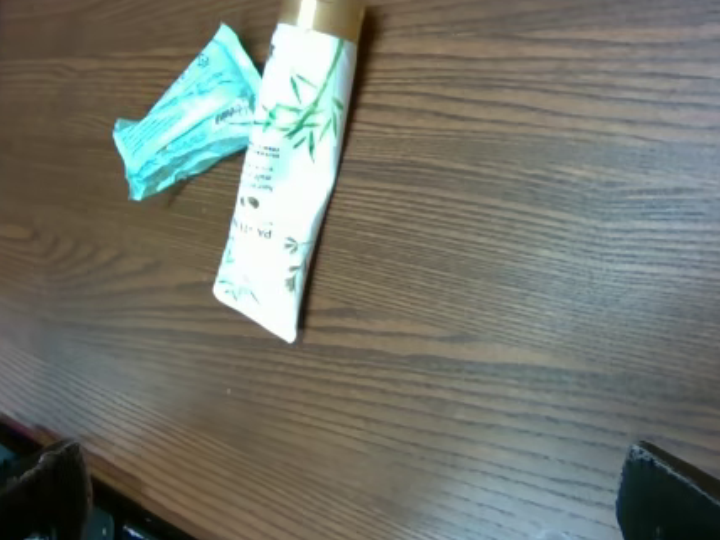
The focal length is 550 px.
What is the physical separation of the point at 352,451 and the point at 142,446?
0.669 feet

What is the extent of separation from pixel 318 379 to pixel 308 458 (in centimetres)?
5.4

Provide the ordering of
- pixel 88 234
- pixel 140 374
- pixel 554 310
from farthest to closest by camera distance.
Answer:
pixel 88 234
pixel 140 374
pixel 554 310

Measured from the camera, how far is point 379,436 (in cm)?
33.3

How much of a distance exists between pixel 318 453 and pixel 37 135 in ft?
1.331

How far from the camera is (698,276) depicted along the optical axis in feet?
0.819

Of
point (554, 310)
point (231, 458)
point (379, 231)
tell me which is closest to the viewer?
point (554, 310)

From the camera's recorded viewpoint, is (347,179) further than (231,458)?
No

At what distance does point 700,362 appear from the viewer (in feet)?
0.819

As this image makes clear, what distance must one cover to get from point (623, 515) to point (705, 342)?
190mm

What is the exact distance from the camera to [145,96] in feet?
1.425

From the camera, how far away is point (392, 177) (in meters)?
0.326

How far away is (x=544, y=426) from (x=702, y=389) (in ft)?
0.246

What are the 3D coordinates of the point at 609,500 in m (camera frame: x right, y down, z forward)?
(0.123, 0.114, 0.269)

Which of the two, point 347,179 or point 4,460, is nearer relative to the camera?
point 347,179

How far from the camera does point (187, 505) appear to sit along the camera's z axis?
419mm

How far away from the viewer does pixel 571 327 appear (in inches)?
10.93

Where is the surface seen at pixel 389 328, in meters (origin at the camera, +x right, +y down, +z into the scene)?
(0.018, 0.035, 0.329)

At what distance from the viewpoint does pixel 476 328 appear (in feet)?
0.991

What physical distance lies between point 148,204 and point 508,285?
29.3cm

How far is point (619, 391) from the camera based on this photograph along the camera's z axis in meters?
0.267

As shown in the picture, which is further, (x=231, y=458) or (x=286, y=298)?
(x=231, y=458)

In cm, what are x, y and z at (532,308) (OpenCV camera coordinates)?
(9.0, 2.0, 28.7)
